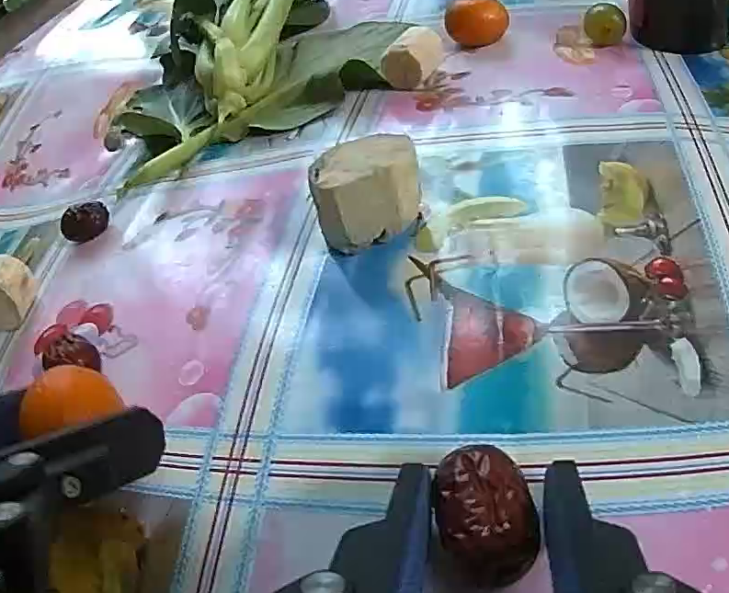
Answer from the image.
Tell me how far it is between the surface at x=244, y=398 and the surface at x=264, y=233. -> Straight line: 7.0 cm.
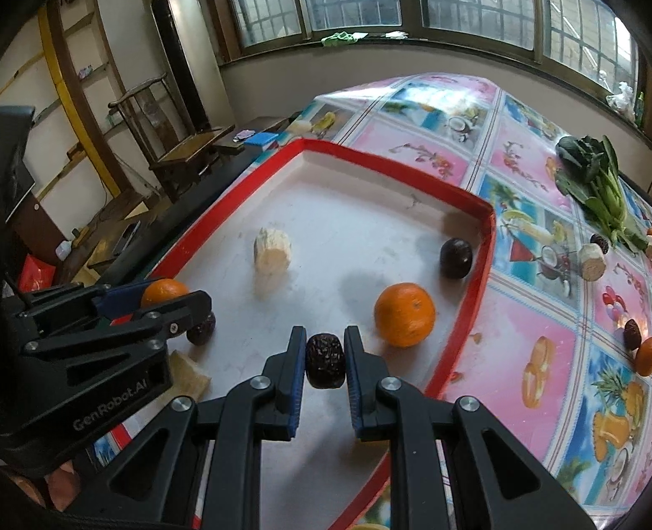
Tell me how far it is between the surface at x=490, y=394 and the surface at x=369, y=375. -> Straight line: 9.4 cm.
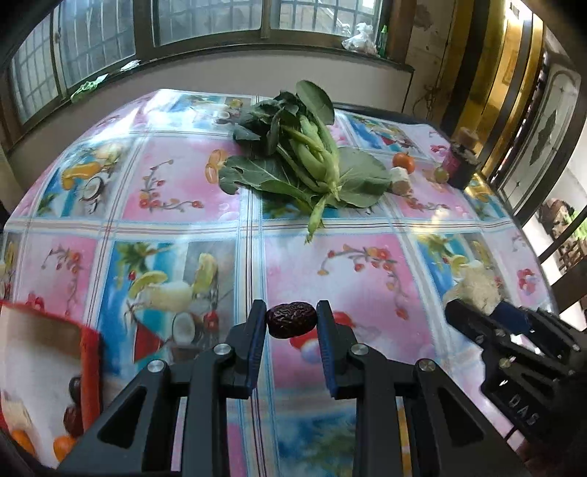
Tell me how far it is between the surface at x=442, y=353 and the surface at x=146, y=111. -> Straight line: 44.5 cm.
